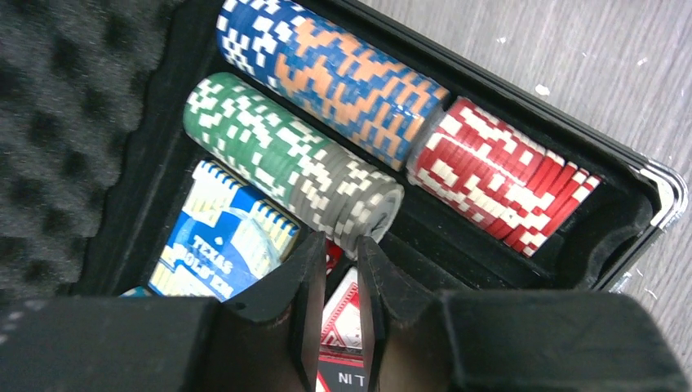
1. The case @ (453, 257) closer than 1 inch to the fingertips? Yes or no?
No
